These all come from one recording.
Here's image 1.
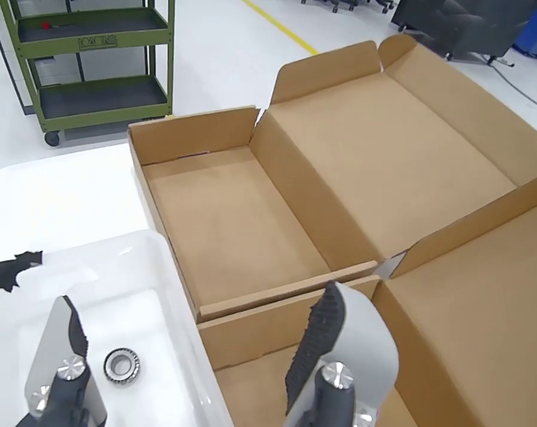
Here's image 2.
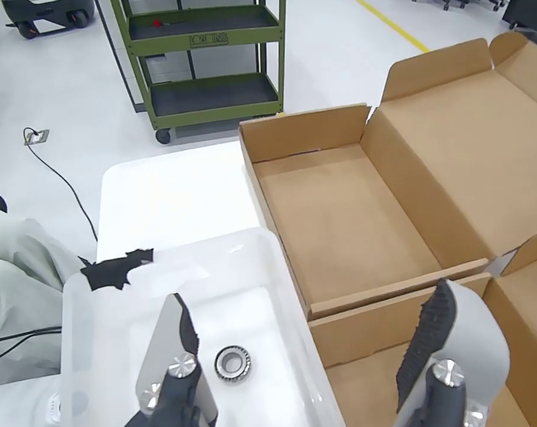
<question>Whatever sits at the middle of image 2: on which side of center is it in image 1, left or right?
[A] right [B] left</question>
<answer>B</answer>
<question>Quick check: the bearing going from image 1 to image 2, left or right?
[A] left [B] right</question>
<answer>B</answer>
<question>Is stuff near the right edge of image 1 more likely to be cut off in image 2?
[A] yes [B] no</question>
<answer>A</answer>
